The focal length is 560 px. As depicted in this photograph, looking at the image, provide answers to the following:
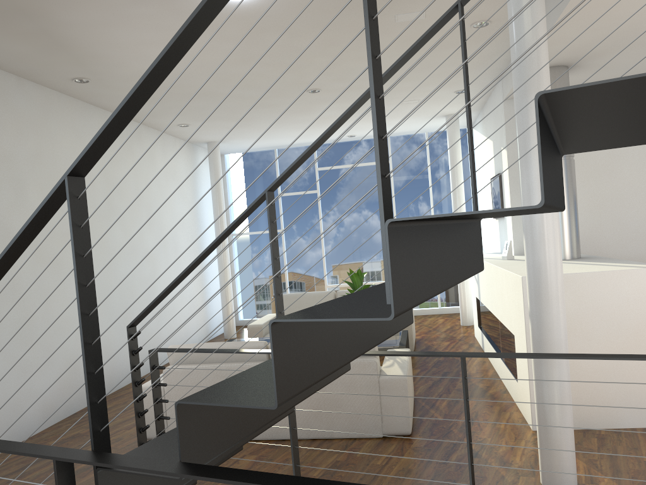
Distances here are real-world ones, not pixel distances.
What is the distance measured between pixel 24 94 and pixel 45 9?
4.03 feet

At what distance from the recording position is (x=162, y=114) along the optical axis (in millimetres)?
5211

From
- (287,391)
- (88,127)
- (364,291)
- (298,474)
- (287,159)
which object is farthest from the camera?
(287,159)

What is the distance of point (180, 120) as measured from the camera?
550cm

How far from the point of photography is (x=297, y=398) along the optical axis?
163 cm

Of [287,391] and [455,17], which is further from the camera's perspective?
[455,17]

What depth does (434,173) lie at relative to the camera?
24.3 feet

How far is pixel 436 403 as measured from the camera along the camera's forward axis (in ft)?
12.0

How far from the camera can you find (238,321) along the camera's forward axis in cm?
787

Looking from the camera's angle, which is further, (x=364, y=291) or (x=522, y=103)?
(x=522, y=103)

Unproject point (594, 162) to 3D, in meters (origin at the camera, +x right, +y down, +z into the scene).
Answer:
(2.24, -0.78, 4.61)

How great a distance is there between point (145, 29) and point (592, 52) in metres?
2.80

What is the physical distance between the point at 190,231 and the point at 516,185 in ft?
12.0

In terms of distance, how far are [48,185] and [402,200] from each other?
4610 millimetres

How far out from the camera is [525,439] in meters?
2.94

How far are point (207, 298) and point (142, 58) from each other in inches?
147

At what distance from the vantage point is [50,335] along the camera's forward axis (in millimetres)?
3935

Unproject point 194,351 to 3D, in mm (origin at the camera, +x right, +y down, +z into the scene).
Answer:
(-518, 380, 2254)

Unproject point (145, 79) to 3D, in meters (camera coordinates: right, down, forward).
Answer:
(-0.36, -0.36, 1.14)

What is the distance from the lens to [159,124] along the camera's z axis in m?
5.59

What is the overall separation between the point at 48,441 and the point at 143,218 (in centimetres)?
243

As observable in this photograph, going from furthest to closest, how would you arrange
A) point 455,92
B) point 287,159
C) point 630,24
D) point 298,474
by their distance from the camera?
point 287,159
point 455,92
point 630,24
point 298,474
